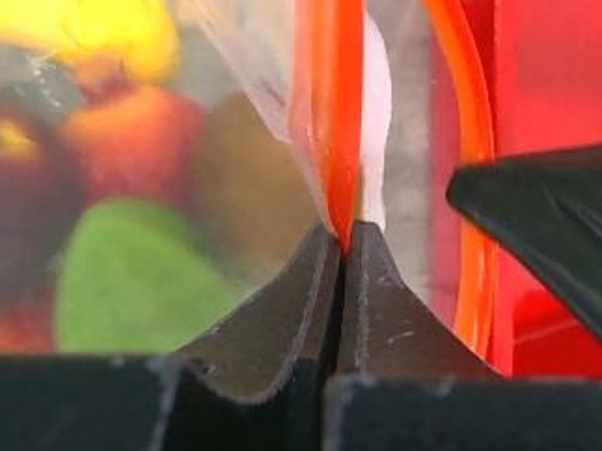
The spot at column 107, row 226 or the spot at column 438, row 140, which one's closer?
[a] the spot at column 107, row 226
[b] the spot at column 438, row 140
a
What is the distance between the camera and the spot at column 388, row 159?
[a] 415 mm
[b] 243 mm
a
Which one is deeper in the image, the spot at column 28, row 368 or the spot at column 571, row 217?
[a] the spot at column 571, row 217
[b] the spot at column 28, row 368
a
